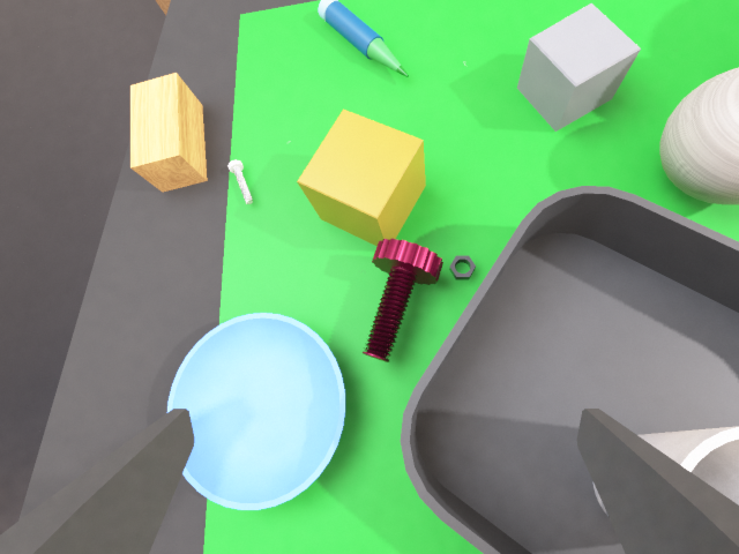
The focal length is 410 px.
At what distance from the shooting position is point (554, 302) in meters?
0.228

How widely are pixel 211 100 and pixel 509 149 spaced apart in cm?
22.1

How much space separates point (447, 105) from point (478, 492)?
235 mm

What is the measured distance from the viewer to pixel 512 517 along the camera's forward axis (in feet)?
0.665

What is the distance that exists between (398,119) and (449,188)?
0.063 meters

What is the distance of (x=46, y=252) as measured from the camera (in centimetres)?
128.1

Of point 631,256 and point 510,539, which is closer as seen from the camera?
point 510,539

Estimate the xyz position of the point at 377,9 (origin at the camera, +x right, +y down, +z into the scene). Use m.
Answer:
(0.006, -0.202, 0.312)

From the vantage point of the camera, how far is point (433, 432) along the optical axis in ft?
0.719

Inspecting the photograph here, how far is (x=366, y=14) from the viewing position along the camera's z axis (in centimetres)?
31.2

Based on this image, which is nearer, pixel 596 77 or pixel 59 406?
pixel 596 77

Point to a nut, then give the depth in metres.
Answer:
(462,260), 0.242 metres

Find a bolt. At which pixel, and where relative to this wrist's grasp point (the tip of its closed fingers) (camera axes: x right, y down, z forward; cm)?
(397,289), offset (1.2, -3.1, 11.7)

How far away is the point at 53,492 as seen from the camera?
9.69 inches

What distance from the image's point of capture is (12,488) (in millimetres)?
1082

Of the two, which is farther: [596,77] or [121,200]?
[121,200]

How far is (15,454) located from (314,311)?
1.335 m

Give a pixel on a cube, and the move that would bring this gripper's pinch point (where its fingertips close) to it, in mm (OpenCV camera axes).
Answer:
[575, 66], offset (109, -153, 119)

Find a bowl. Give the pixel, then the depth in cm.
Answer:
[259,410], 23.6 cm

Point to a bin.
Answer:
(562, 349)

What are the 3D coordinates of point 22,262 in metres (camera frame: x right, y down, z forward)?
(-1.081, -0.045, 1.284)

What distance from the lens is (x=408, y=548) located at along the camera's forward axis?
0.684 feet

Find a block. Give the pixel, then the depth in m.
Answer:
(365, 178), 0.215 m
